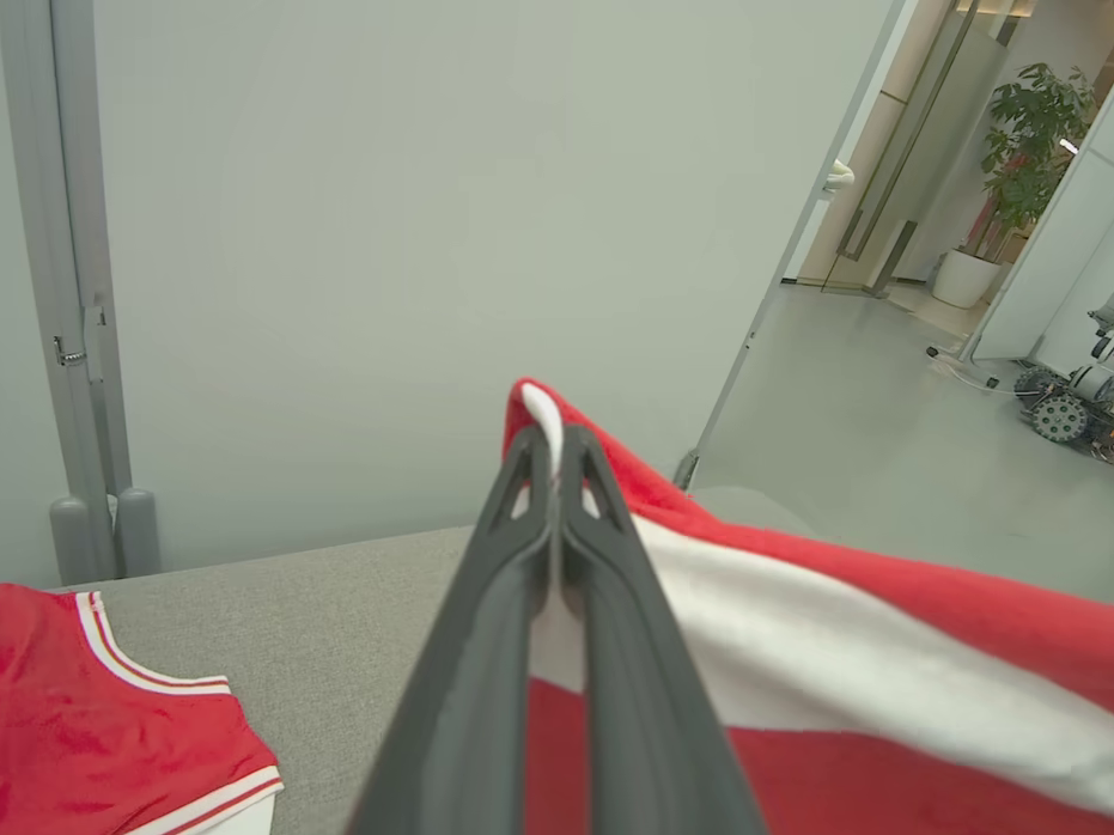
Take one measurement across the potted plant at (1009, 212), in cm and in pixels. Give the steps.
Physical span ≈ 126.3 cm
Opposite edges: (985, 291), (1053, 71)
Span in the image = √((1053 − 985)² + (291 − 71)²) = 230 px
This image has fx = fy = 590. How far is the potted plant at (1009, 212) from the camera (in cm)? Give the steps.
Distance from the camera = focal length × physical span ÷ span in the image = 590 × 126.3 ÷ 230 = 324.0 cm
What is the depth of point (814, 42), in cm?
74.0
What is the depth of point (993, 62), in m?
3.081
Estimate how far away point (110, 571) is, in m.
0.729
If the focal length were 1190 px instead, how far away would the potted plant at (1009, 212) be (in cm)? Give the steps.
Distance from the camera = focal length × physical span ÷ span in the image = 1190 × 126.3 ÷ 230 = 653.5 cm
